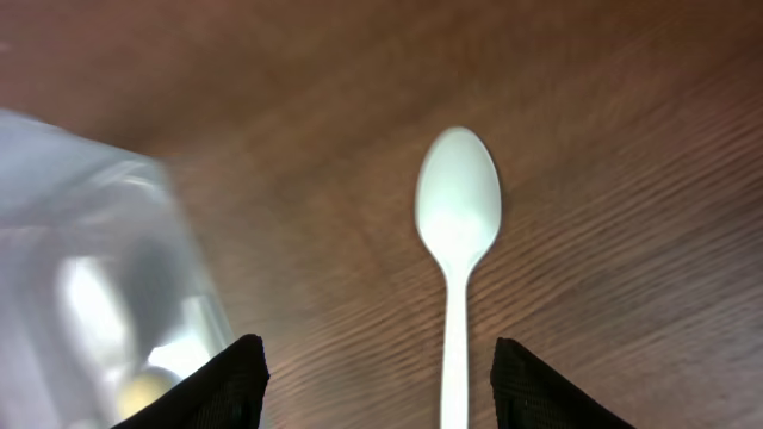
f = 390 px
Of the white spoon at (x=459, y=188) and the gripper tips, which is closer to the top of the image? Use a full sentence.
The white spoon at (x=459, y=188) is closer to the top edge than the gripper tips.

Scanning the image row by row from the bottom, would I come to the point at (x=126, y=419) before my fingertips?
Yes.

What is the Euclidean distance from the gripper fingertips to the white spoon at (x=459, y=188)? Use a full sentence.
The distance separating the white spoon at (x=459, y=188) from the fingertips is 93 millimeters.

